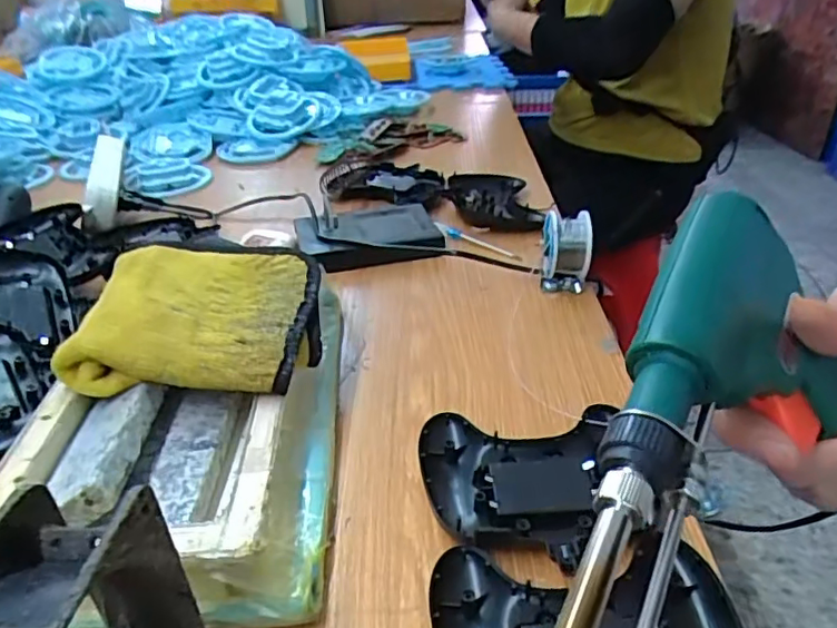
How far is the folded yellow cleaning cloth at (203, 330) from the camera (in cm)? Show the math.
Endpoints: (51, 357), (321, 357)
Actual size ≈ 17.6 cm
Apparent size = 321 − 51 = 270 px
Focal length ≈ 630 px
Distance from the camera = focal length × actual size ÷ apparent size = 630 × 17.6 ÷ 270 = 41.1 cm
